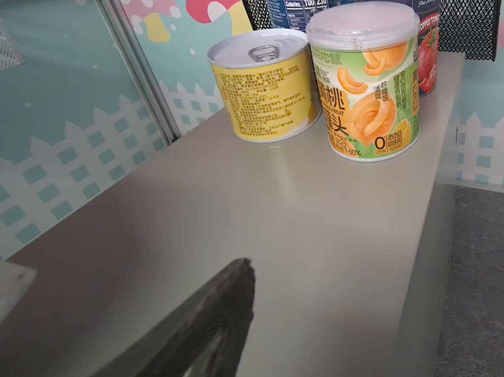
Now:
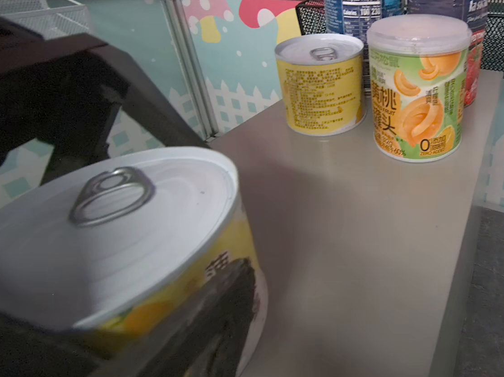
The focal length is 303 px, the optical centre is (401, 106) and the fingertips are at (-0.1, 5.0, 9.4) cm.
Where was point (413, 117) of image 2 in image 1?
[364, 116]
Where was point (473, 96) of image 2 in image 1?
[433, 82]
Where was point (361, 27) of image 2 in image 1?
[307, 19]
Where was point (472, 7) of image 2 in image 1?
out of view
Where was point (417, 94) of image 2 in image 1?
[364, 91]
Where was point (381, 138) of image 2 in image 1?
[334, 139]
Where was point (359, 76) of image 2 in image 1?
[306, 74]
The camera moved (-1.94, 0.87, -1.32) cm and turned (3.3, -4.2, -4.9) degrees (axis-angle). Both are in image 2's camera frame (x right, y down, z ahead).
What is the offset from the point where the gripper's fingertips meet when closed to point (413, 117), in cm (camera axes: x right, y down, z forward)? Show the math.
Same point in image 1: (364, 116)
Lens distortion: small
Without the rotation = (364, 116) rotated by (-3.3, 4.2, 4.9) degrees = (385, 131)
Parallax in x = 385 - 413 = -28 px
Pixels from centre = 385 - 401 = -16 px
Depth = (focal length * move right - pixels from centre * move ahead) / parallax = (303 * (-1.94) - (-16) * (-1.32)) / (-28) = (-587.82 - 21.12) / (-28) = -608.94 / (-28) = 21.7 cm
Right of the camera = (x - centre x) * depth / focal length = (413 - 401) * 21.7 / 303 = 0.9 cm
Down from the camera = (y - centre y) * depth / focal length = (117 - 106) * 21.7 / 303 = 0.8 cm
Offset = (right, down, depth) - fingertips = (0.9, 0.8, 21.7) - (-0.1, 5.0, 9.4) = (1.0, -4.2, 12.3) cm
If I closed now, would that point be between the fingertips? no
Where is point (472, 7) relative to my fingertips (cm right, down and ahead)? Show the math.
Same point in image 1: out of view, so can't triangulate
Estimated depth: about 25.7 cm
Right of the camera: about 6.0 cm
Down from the camera: about -7.9 cm
Offset = (right, down, depth) - fingertips = (6.0, -7.9, 25.7) - (-0.1, 5.0, 9.4) = (6.1, -12.9, 16.3) cm
If I closed now, would that point be between the fingertips? no
